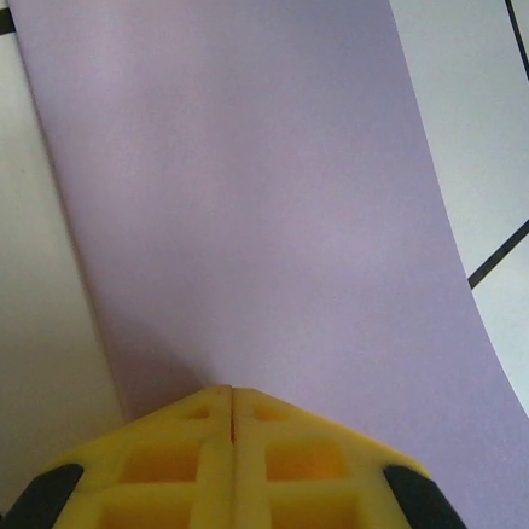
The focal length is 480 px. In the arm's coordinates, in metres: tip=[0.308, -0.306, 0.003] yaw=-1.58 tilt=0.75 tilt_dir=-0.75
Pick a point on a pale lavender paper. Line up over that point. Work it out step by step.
Pale lavender paper: pixel (224, 93)
Where the gripper would land: (220, 413)
Error right in the picture ≈ 0.000 m
Error up in the picture ≈ 0.065 m
Picture right, in the arm's axes = (cos(yaw), sin(yaw)) = (cos(-1.58), sin(-1.58)) = (-0.009, -1.000)
Picture up, in the arm's axes = (-sin(yaw), cos(yaw)) = (1.000, -0.009)
Move = error right × picture right + error up × picture up = 0.000 × (-0.009, -1.000) + 0.065 × (1.000, -0.009) = (0.065, -0.001) m
Target = tip + move = (0.308, -0.306) + (0.065, -0.001) = (0.373, -0.307) m
Length of the move = √(0.065² + (-0.001)²) = 0.065 m
Lined up to begin with (within 0.02 m)? 0.065 ≥ 0.02, so no
